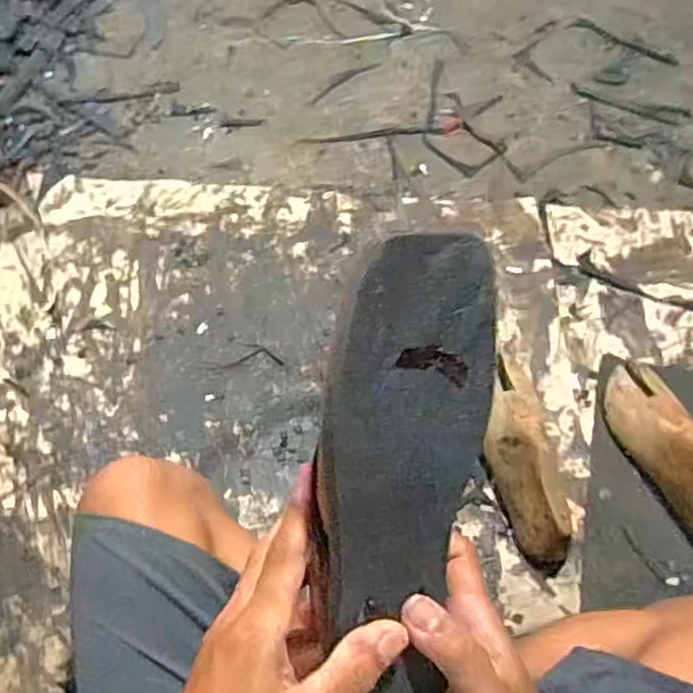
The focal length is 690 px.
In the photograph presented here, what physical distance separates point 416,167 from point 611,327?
1.152 feet

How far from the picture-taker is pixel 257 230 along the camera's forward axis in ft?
3.128

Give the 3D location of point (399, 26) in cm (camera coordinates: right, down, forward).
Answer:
(7.1, -49.3, 117.1)

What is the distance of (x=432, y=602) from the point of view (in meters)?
0.346

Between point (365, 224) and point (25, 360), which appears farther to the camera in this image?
point (365, 224)

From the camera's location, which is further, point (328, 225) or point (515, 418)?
point (328, 225)

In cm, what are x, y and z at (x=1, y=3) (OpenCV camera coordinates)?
(-56.5, -54.5, 112.6)

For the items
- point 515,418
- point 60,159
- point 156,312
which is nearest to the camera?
point 515,418

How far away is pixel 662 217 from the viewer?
999mm

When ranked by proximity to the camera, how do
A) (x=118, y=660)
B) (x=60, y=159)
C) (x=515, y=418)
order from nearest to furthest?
1. (x=118, y=660)
2. (x=515, y=418)
3. (x=60, y=159)

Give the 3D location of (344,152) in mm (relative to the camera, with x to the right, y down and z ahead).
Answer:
(-12, -271, 1041)

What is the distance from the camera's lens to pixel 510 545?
76.5 cm

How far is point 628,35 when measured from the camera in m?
1.141

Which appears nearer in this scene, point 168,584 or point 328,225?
point 168,584

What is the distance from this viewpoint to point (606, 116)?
3.486 feet

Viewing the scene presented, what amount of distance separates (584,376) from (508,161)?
344 mm

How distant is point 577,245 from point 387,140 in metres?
0.310

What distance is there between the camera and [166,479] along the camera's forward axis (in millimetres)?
540

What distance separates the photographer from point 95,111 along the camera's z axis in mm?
1057

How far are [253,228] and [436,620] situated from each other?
2.310 feet

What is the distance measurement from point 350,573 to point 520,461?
45.7 cm

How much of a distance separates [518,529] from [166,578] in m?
0.428

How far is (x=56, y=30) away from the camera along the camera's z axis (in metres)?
1.131
